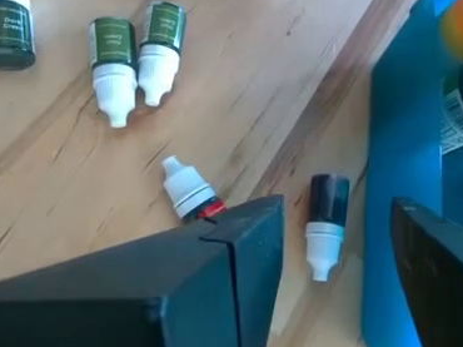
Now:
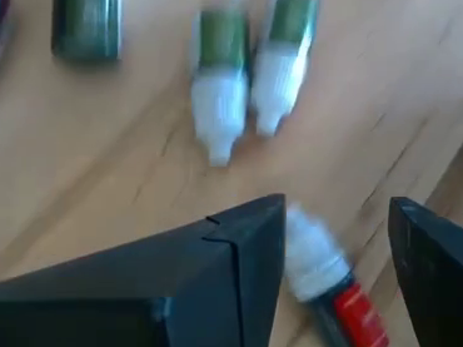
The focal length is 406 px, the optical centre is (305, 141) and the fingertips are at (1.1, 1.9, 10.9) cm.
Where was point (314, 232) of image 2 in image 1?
[189, 170]
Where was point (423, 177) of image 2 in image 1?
[276, 132]
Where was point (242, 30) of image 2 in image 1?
[128, 34]
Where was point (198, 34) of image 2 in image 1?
[94, 37]
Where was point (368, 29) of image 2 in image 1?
[228, 31]
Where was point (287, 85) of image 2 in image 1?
[164, 71]
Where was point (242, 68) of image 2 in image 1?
[130, 60]
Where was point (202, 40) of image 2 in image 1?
[97, 42]
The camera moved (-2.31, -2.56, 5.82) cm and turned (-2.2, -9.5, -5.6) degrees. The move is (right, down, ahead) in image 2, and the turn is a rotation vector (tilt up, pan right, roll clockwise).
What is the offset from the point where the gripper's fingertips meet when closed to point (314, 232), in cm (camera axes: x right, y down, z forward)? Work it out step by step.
Match in image 1: (189, 170)
Lens distortion: small
With the camera's turn undone = (189, 170) rotated by (2.2, 9.5, 5.6) degrees = (258, 146)
Parallax in y = 146 - 232 = -86 px
Pixels from centre = 146 - 141 = 5 px
Depth = (focal length * move down - pixels from centre * move ahead) / parallax = (406 * (-2.56) - 5 * 5.82) / (-86) = (-1039.36 - 29.1) / (-86) = -1068.46 / (-86) = 12.4 cm
Right of the camera = (x - centre x) * depth / focal length = (314 - 305) * 12.4 / 406 = 0.3 cm
Down from the camera = (y - centre y) * depth / focal length = (232 - 141) * 12.4 / 406 = 2.8 cm
From the fingertips = (right, down, depth) - fingertips = (0.3, 2.8, 12.4) - (1.1, 1.9, 10.9) = (-0.8, 0.9, 1.5) cm
Between the fingers? maybe
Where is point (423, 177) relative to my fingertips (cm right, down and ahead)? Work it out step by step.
Match in image 1: (276, 132)
Lens distortion: small
With the camera's turn undone = (276, 132) rotated by (2.2, 9.5, 5.6) degrees = (345, 117)
Parallax in x = 345 - 423 = -78 px
Pixels from centre = 345 - 305 = 40 px
Depth = (focal length * move right - pixels from centre * move ahead) / parallax = (406 * (-2.31) - 40 * 5.82) / (-78) = (-937.86 - 232.8) / (-78) = -1170.66 / (-78) = 15.0 cm
Right of the camera = (x - centre x) * depth / focal length = (423 - 305) * 15.0 / 406 = 4.4 cm
Down from the camera = (y - centre y) * depth / focal length = (177 - 141) * 15.0 / 406 = 1.3 cm
From the fingertips = (right, down, depth) - fingertips = (4.4, 1.3, 15.0) - (1.1, 1.9, 10.9) = (3.3, -0.6, 4.1) cm
Between the fingers? no
